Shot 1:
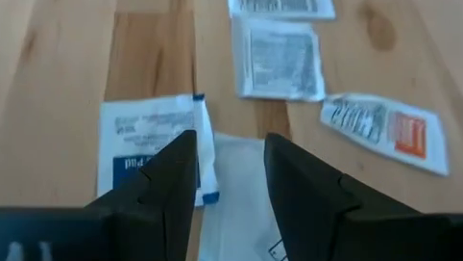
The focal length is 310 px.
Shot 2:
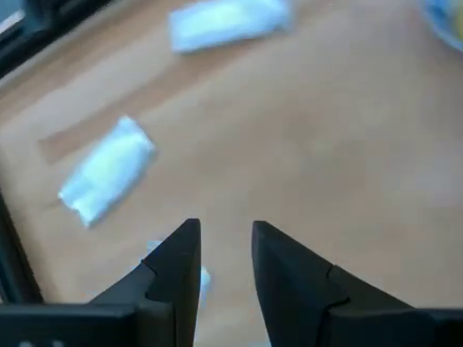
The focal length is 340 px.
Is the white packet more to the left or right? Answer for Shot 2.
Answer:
left
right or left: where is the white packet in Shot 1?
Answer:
right
